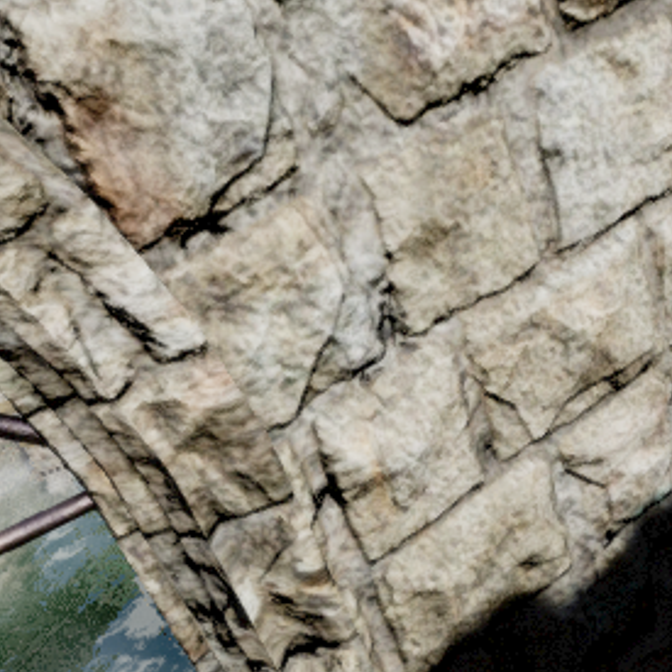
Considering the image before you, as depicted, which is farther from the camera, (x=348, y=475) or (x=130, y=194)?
(x=348, y=475)

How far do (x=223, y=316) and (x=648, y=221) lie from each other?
1.07 metres

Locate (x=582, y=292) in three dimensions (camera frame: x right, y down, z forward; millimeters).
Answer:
(578, -90, 1837)

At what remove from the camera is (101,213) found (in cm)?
123

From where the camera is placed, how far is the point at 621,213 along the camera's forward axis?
1844mm

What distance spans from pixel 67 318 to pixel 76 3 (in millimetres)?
463

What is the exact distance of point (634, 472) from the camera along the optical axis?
81.2 inches

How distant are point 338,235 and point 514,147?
44 centimetres

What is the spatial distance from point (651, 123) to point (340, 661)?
139 centimetres

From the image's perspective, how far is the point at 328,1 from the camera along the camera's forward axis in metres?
1.42

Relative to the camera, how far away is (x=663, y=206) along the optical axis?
6.25 feet

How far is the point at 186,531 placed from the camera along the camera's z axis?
1.49 meters

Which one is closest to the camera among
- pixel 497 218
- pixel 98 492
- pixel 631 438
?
pixel 98 492

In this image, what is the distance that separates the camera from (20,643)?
65.1 ft

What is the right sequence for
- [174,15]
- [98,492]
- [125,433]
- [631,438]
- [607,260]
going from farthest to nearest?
[631,438] > [607,260] > [98,492] > [125,433] > [174,15]

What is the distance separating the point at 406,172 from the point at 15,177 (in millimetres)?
711

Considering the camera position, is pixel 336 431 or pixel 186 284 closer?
pixel 186 284

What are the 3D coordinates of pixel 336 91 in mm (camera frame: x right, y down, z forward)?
(4, -418, 1457)

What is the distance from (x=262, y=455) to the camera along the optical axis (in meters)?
1.44

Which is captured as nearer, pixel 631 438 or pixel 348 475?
pixel 348 475

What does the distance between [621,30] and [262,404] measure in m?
1.09

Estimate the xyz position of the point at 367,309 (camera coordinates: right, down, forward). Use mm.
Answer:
(66, -43, 1571)

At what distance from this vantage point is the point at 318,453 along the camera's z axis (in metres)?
1.58
